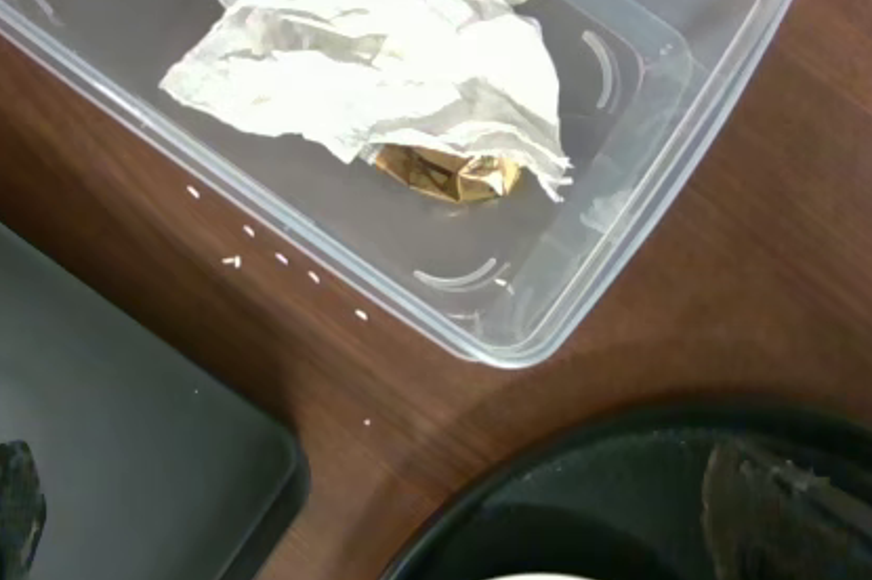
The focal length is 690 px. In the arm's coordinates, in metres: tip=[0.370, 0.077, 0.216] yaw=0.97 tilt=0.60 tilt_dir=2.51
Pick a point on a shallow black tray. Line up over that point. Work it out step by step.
Shallow black tray: pixel (583, 509)
Where the gripper would land: (368, 378)
Error right in the picture ~ 0.099 m
Error up in the picture ~ -0.058 m
Picture right, in the arm's axes = (cos(yaw), sin(yaw)) = (cos(0.97), sin(0.97)) = (0.565, 0.825)
Picture up, in the arm's axes = (-sin(yaw), cos(yaw)) = (-0.825, 0.565)
Move = error right * picture right + error up * picture up = 0.099 * (0.565, 0.825) + (-0.058) * (-0.825, 0.565) = (0.104, 0.049) m
New position = tip + move = (0.370, 0.077) + (0.104, 0.049) = (0.474, 0.126) m
Distance to move = sqrt(0.104**2 + 0.049**2) = 0.115 m
Lined up before moving (within 0.02 m)? 0.115 >= 0.02, so no
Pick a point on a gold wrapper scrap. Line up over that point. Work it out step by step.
Gold wrapper scrap: pixel (457, 179)
Where the gripper would land: (368, 378)
Error right in the picture ~ 0.038 m
Error up in the picture ~ 0.088 m
Picture right, in the arm's axes = (cos(yaw), sin(yaw)) = (cos(0.97), sin(0.97)) = (0.565, 0.825)
Picture up, in the arm's axes = (-sin(yaw), cos(yaw)) = (-0.825, 0.565)
Move = error right * picture right + error up * picture up = 0.038 * (0.565, 0.825) + 0.088 * (-0.825, 0.565) = (-0.051, 0.081) m
New position = tip + move = (0.370, 0.077) + (-0.051, 0.081) = (0.319, 0.158) m
Distance to move = sqrt((-0.051)**2 + 0.081**2) = 0.096 m
Lined up before moving (within 0.02 m)? 0.096 >= 0.02, so no
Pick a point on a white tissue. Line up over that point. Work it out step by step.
White tissue: pixel (372, 51)
Where the gripper would land: (368, 378)
Error right in the picture ~ 0.001 m
Error up in the picture ~ 0.140 m
Picture right, in the arm's axes = (cos(yaw), sin(yaw)) = (cos(0.97), sin(0.97)) = (0.565, 0.825)
Picture up, in the arm's axes = (-sin(yaw), cos(yaw)) = (-0.825, 0.565)
Move = error right * picture right + error up * picture up = 0.001 * (0.565, 0.825) + 0.140 * (-0.825, 0.565) = (-0.115, 0.080) m
New position = tip + move = (0.370, 0.077) + (-0.115, 0.080) = (0.255, 0.157) m
Distance to move = sqrt((-0.115)**2 + 0.080**2) = 0.140 m
Lined up before moving (within 0.02 m)? 0.140 >= 0.02, so no
